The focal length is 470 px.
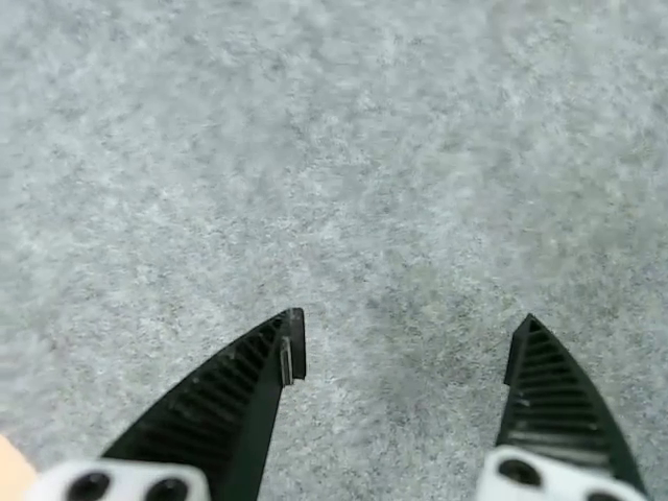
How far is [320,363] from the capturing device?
0.609 feet

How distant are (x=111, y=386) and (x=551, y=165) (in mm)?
187

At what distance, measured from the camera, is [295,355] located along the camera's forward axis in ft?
0.405

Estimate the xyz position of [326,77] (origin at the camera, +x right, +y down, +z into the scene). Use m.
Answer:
(0.002, -0.059, 0.165)

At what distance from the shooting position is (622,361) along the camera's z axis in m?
0.183

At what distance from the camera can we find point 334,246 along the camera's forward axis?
177 mm

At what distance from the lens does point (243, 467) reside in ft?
0.282

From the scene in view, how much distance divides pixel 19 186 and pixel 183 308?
0.074m

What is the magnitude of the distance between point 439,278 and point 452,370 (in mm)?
37

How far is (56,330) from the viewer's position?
0.186m

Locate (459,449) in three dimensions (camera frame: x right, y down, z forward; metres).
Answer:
(0.055, 0.081, 0.190)

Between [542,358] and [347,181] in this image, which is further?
[347,181]

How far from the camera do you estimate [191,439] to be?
85mm

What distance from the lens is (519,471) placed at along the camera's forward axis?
73mm

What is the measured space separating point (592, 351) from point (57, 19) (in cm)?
22.8

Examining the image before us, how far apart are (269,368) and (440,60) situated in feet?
0.391

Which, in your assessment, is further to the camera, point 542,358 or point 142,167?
point 142,167

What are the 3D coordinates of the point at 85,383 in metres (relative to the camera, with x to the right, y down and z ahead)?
(-0.094, 0.055, 0.190)

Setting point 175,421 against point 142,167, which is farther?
point 142,167

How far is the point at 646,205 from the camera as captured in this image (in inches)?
6.74

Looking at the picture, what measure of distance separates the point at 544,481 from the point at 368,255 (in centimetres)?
11.3
